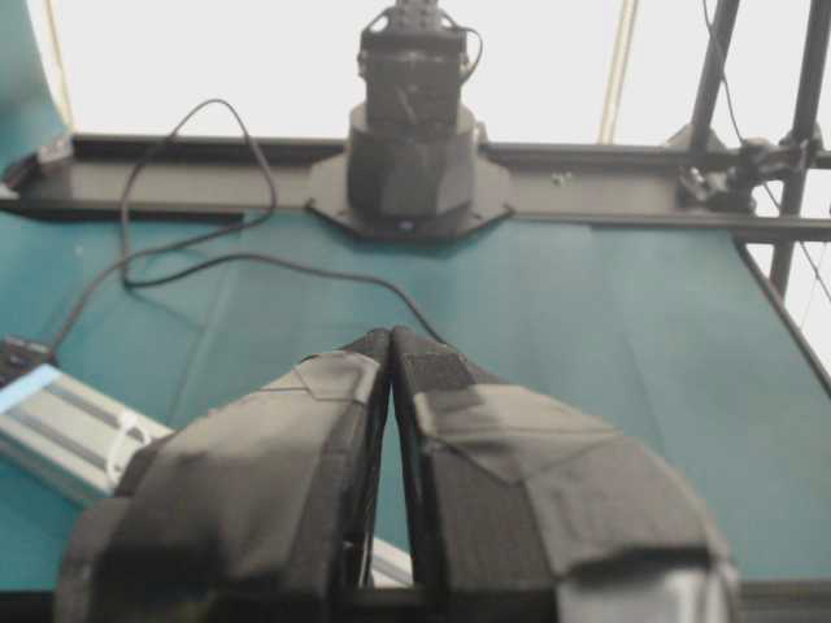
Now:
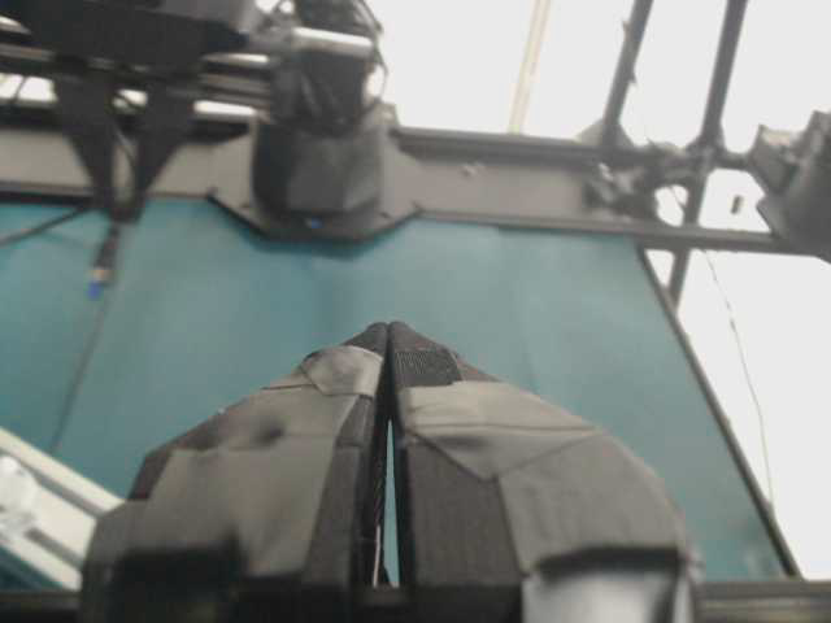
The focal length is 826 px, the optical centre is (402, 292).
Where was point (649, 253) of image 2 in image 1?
[749, 246]
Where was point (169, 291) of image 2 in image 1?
[272, 289]
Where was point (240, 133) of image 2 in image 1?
[338, 152]
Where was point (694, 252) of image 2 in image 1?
[796, 243]
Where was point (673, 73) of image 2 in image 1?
[762, 76]
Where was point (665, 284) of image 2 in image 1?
[767, 274]
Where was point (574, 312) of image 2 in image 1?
[673, 299]
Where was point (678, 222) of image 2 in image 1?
[776, 215]
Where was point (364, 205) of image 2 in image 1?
[457, 208]
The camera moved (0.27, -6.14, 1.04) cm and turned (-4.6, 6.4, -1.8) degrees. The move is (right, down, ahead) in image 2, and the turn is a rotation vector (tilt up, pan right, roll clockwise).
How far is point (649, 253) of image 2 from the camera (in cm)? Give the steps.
Match in image 1: (749, 246)
Lens distortion: small
Without the rotation = (749, 246) rotated by (4.6, -6.4, 1.8) degrees = (649, 191)
Shift in y = 191 - 253 = -62 px
Pixels from centre = 191 - 292 = -101 px
Depth = (focal length × move down - pixels from centre × move ahead) / shift = (826 × (-6.14) - (-101) × 1.04) / (-62) = (-5071.64 - (-105.04)) / (-62) = -4966.6 / (-62) = 80.1 cm
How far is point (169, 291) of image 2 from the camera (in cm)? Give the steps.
Match in image 1: (272, 289)
Lens distortion: small
Without the rotation = (272, 289) rotated by (4.6, -6.4, 1.8) degrees = (176, 216)
Shift in y = 216 - 291 = -75 px
Pixels from centre = 216 - 292 = -76 px
Depth = (focal length × move down - pixels from centre × move ahead) / shift = (826 × (-6.14) - (-76) × 1.04) / (-75) = (-5071.64 - (-79.04)) / (-75) = -4992.6 / (-75) = 66.6 cm
